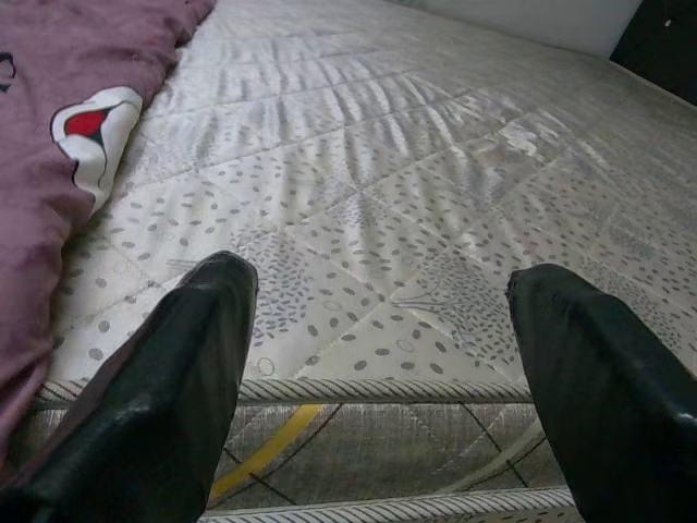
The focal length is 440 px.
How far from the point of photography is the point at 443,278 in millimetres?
335

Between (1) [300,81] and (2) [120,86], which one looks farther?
(1) [300,81]

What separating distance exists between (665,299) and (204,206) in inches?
15.75

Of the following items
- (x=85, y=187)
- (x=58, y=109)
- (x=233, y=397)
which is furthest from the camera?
(x=58, y=109)

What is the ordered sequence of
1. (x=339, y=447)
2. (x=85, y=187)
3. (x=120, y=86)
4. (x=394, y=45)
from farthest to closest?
1. (x=394, y=45)
2. (x=120, y=86)
3. (x=85, y=187)
4. (x=339, y=447)

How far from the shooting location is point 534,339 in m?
0.091

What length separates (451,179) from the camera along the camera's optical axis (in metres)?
0.473

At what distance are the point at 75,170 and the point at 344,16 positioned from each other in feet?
2.887

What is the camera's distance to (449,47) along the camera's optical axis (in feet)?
3.344

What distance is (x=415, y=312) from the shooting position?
29.8cm

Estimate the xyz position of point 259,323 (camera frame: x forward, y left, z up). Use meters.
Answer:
(0.258, 0.052, -0.038)

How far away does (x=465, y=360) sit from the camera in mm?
275

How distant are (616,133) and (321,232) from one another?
72.6 centimetres

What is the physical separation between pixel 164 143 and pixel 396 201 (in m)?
0.212

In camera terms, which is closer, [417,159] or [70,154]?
[70,154]

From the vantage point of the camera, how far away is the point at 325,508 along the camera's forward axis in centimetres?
24.7

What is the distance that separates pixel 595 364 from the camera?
0.068 m

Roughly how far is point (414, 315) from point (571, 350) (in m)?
0.220

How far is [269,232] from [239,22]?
0.578 meters

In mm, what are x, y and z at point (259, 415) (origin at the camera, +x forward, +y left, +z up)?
(220, 45, -79)

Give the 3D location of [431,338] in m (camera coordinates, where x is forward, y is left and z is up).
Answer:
(0.282, -0.052, -0.051)

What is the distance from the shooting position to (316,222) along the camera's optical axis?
35.1 cm

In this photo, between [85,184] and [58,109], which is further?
[58,109]
